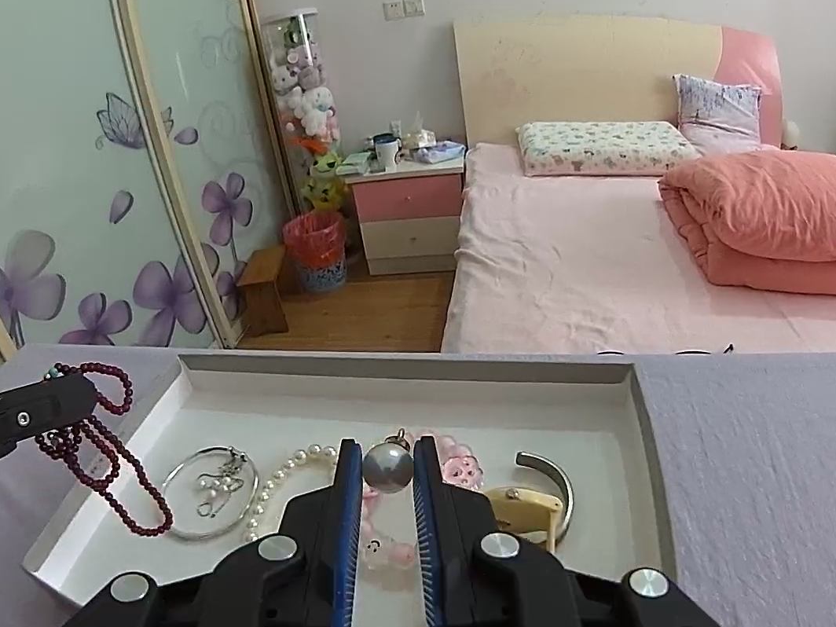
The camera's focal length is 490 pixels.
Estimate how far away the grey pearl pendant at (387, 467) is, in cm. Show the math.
True size ≈ 1.4 cm
Endpoints: (383, 441), (391, 493)
Apparent size = √((391 − 383)² + (493 − 441)²) = 53 px
Distance from the camera = focal length × true size ÷ apparent size = 490 × 1.4 ÷ 53 = 12.9 cm
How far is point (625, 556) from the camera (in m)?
0.20
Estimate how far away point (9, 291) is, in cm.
87.3
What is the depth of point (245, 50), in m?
1.81
